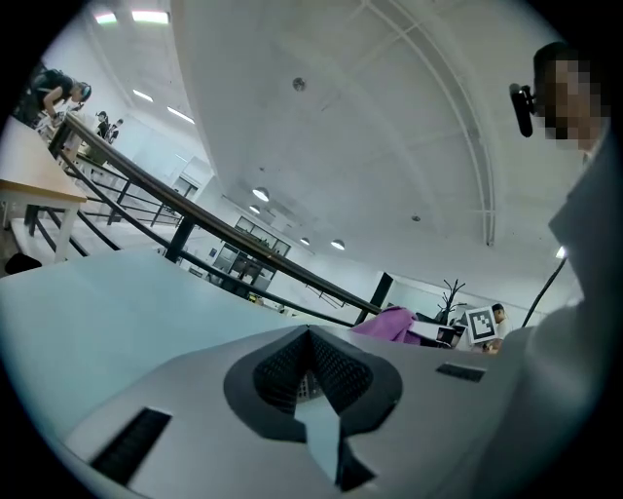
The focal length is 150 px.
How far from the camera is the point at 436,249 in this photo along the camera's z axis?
3.284 meters

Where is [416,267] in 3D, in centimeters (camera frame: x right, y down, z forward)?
(326.1, 53.9, 398.1)

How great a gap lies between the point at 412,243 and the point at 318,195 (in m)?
2.933

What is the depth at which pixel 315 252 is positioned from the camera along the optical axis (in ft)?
23.659

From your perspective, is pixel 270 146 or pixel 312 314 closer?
pixel 312 314

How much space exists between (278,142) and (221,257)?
215.46 inches

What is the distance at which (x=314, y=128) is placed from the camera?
2.266 metres

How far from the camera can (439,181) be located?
6.619 ft

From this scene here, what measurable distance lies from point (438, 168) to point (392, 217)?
1.633 metres

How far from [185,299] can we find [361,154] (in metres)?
3.117

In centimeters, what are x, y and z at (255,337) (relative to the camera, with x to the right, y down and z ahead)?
(-3.5, 5.6, 8.3)

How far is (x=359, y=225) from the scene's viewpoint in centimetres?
424.2

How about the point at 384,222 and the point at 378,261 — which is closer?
the point at 384,222

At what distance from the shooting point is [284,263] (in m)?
0.799

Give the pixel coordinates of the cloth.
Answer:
(388,325)

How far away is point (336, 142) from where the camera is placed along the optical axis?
240.2 centimetres

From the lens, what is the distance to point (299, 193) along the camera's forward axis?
4.276 meters

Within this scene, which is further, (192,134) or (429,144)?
(192,134)
